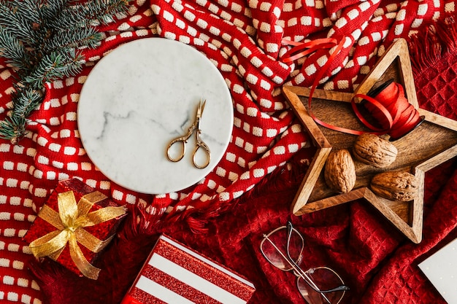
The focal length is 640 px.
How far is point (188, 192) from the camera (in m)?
0.858
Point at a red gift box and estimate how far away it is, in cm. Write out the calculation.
Location: (76, 227)
Opposite edges: (51, 258), (101, 193)
Size in pixels = √((101 − 51)² + (258 − 193)²) = 82 px
Actual size ≈ 10.4 cm
Distance = focal length × actual size ÷ size in pixels = 640 × 10.4 ÷ 82 = 81.2 cm
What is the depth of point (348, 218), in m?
0.841
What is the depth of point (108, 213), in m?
0.811
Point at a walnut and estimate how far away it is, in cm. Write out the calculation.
Location: (395, 185)
Opposite edges: (371, 183), (417, 189)
Size in pixels = √((417 − 371)² + (189 − 183)²) = 46 px
Actual size ≈ 5.9 cm
Distance = focal length × actual size ÷ size in pixels = 640 × 5.9 ÷ 46 = 82.1 cm
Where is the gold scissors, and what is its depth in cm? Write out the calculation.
Location: (198, 141)
Opposite edges: (193, 165), (201, 99)
Size in pixels = √((201 − 193)² + (165 − 99)²) = 66 px
Actual size ≈ 8.5 cm
Distance = focal length × actual size ÷ size in pixels = 640 × 8.5 ÷ 66 = 82.4 cm
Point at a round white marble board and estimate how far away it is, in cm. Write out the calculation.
Location: (152, 114)
Opposite edges: (106, 176), (197, 51)
Size in pixels = √((197 − 106)² + (176 − 51)²) = 155 px
Actual size ≈ 20.2 cm
Distance = focal length × actual size ÷ size in pixels = 640 × 20.2 ÷ 155 = 83.4 cm
